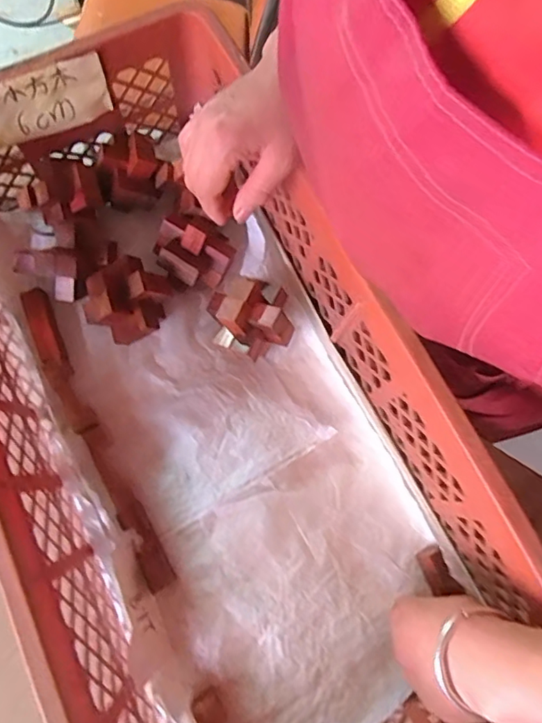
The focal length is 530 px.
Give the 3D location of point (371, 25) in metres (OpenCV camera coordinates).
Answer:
(0.040, -0.132, 0.198)

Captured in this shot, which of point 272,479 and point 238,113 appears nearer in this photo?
point 238,113

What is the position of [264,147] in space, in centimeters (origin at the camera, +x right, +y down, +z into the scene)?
(-0.5, -16.6, 39.5)

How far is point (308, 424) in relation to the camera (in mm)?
534

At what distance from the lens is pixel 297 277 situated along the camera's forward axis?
54.5 centimetres

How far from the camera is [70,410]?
1.724 feet

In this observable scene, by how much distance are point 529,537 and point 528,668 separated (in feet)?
0.251

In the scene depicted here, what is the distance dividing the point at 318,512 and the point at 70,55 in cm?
47.5

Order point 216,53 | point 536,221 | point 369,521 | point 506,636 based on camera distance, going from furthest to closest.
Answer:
point 369,521 → point 216,53 → point 506,636 → point 536,221

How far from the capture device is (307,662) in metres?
0.498

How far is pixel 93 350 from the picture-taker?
0.547 metres

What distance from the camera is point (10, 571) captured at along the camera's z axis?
1.164ft

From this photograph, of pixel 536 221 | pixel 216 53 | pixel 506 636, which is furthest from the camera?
pixel 216 53

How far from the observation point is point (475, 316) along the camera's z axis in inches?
9.65

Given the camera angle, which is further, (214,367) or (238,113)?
(214,367)

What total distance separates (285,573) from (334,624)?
0.061m

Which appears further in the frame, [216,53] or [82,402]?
[82,402]

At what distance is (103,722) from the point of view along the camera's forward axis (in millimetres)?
377

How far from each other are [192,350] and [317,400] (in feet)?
0.464

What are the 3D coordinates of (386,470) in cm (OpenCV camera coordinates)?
(11.5, 10.8, 54.6)

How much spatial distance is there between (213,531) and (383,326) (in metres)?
0.257

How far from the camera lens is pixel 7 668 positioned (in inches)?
20.26

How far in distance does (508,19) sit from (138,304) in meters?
0.389
